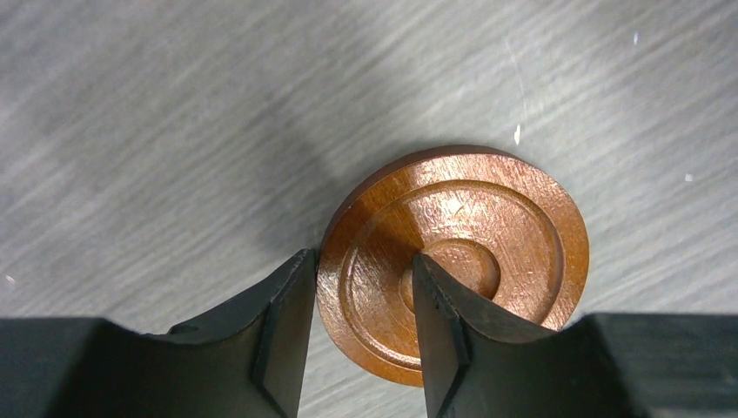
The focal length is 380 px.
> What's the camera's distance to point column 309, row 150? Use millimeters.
134 mm.
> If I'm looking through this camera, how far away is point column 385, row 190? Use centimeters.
13.3 cm.
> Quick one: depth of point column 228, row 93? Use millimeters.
124 mm.
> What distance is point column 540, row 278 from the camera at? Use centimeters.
15.1 cm.
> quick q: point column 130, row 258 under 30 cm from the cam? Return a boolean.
True
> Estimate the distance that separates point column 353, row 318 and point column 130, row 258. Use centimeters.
9.1 cm.
